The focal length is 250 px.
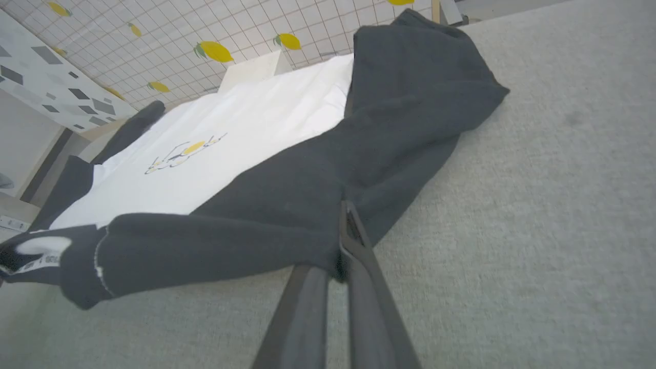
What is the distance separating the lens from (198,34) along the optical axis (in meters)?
0.784

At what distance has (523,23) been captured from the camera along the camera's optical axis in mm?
234

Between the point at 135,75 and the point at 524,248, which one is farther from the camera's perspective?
the point at 135,75

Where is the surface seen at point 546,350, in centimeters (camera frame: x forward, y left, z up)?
(11.6, -10.5, -8.1)

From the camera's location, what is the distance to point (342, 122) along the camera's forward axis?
0.198 m

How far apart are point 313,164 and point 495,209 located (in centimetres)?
11.9

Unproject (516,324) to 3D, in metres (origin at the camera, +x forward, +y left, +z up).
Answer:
(0.125, -0.096, -0.072)

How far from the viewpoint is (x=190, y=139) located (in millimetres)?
313

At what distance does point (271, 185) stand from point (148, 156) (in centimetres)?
25.7

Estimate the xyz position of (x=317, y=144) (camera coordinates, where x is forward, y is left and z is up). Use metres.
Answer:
(0.192, 0.008, 0.029)

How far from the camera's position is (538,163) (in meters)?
0.158

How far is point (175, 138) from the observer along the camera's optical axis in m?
0.331

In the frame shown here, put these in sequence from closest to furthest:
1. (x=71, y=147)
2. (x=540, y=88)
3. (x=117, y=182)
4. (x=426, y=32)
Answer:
(x=540, y=88) → (x=426, y=32) → (x=117, y=182) → (x=71, y=147)

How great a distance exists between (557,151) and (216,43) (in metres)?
0.936

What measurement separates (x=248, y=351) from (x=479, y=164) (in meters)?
0.200

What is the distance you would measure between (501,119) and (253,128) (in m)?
0.226

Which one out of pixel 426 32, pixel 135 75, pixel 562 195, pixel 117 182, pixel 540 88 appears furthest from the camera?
pixel 135 75

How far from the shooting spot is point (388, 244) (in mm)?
166

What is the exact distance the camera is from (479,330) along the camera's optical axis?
12.9 cm

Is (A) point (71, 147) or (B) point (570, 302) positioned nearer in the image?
(B) point (570, 302)

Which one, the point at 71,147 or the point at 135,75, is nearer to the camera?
the point at 135,75

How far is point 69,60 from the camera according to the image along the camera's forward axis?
898 mm

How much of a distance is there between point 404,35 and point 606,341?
0.256m
